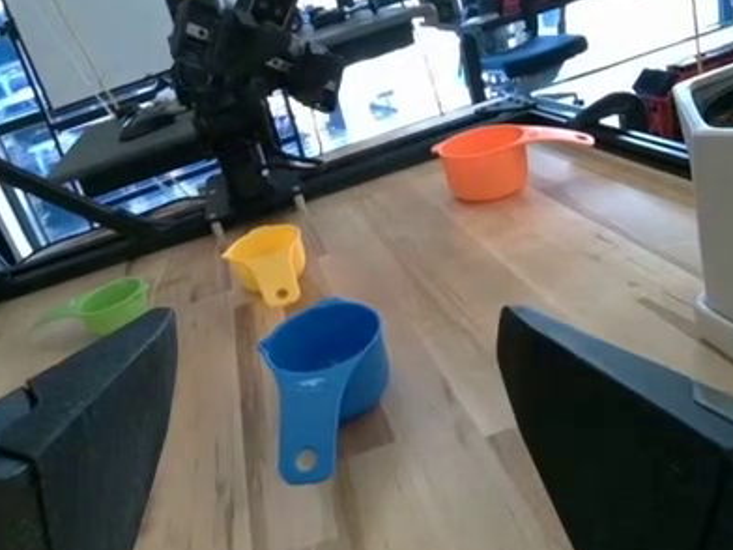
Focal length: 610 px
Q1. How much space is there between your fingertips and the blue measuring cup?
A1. About 12.2 inches.

